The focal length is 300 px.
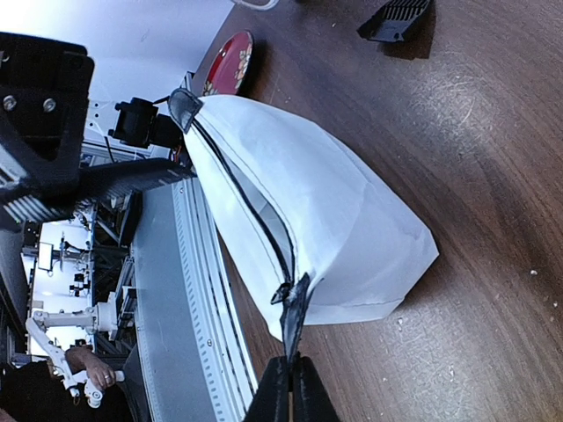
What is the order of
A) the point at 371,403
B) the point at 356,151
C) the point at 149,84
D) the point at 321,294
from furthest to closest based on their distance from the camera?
the point at 149,84 > the point at 356,151 > the point at 371,403 > the point at 321,294

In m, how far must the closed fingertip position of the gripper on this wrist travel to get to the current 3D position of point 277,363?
0.012

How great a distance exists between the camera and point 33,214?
71mm

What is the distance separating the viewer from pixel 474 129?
0.154 m

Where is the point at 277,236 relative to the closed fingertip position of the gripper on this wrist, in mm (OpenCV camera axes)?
(-5, -43, 38)

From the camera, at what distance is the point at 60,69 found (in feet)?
0.365

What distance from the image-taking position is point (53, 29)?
0.443 meters

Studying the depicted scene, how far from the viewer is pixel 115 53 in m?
0.558

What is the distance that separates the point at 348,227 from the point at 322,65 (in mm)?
217

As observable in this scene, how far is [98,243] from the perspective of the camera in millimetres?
3226

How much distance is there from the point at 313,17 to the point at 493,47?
0.221 meters

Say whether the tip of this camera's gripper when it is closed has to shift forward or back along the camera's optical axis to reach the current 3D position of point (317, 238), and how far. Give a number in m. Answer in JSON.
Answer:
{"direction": "forward", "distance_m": 0.021}

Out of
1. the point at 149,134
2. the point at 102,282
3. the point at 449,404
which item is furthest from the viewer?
the point at 102,282

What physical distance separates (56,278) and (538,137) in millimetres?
3972

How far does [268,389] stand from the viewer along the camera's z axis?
0.070 metres

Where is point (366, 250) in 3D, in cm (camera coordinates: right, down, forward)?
(3.3, 1.7, 11.8)

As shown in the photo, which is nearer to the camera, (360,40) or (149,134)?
(360,40)

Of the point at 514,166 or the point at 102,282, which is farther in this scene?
the point at 102,282

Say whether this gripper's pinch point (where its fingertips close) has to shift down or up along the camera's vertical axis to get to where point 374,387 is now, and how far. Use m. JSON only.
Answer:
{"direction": "down", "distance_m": 0.072}

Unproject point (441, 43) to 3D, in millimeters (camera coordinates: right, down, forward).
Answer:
(113, -120, 174)

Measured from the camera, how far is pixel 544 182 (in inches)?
4.65

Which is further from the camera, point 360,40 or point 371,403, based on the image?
point 360,40

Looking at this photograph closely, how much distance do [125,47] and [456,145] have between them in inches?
27.76

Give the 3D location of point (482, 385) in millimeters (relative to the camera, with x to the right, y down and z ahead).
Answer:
(113, 101, 124)

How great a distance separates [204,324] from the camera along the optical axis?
38.7cm

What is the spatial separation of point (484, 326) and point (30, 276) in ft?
12.978

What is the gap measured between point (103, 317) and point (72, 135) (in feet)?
3.494
